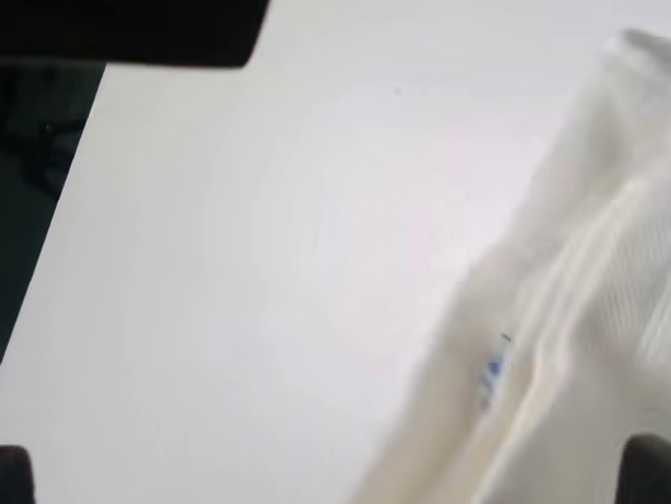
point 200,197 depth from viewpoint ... 420 mm
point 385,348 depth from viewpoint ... 290 mm
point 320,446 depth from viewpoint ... 304 mm
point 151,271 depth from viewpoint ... 442 mm
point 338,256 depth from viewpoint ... 323 mm
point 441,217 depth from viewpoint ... 286 mm
